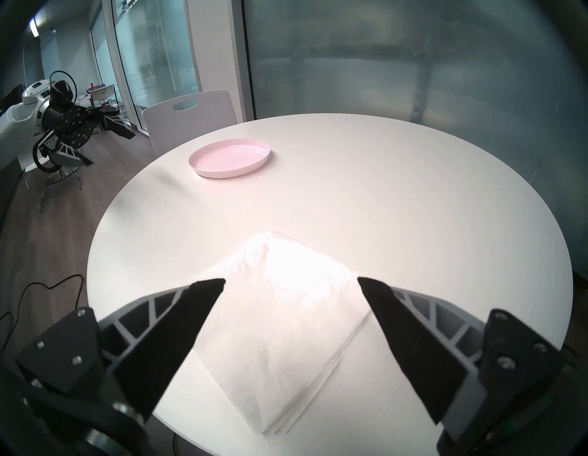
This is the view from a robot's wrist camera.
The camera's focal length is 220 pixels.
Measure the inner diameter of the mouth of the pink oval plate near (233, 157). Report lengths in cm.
17.3 cm
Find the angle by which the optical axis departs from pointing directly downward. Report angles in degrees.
48 degrees
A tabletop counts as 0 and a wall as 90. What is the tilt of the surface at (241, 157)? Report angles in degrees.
0 degrees
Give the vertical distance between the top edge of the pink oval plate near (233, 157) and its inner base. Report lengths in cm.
1.8 cm
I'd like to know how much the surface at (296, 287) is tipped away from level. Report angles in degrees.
1 degree
